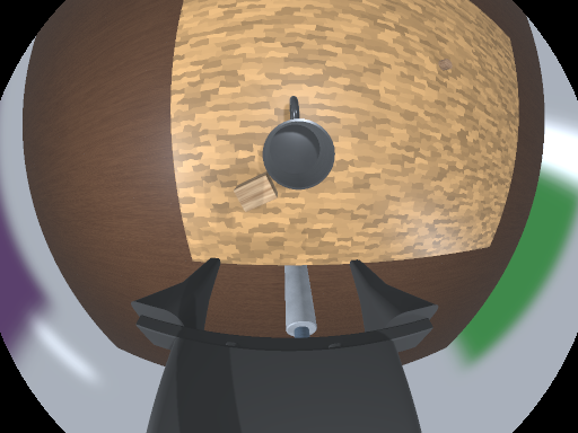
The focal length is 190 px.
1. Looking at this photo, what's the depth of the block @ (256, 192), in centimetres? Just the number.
30.7
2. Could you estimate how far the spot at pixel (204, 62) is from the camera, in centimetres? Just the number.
23.8
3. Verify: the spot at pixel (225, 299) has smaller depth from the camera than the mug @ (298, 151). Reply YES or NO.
NO
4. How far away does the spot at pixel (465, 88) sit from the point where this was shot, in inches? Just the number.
9.5
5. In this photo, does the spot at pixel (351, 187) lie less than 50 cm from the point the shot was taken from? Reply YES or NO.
YES
